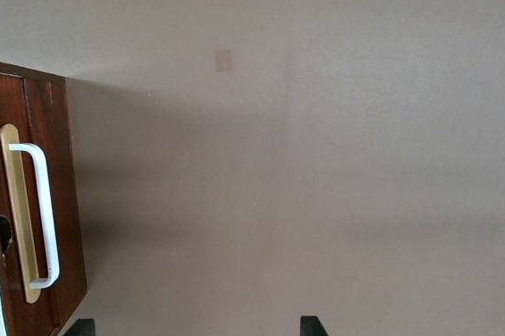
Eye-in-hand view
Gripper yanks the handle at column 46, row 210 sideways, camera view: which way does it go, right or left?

right

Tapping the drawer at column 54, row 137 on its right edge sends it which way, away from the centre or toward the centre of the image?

away from the centre

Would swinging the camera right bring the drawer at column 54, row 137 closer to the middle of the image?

no

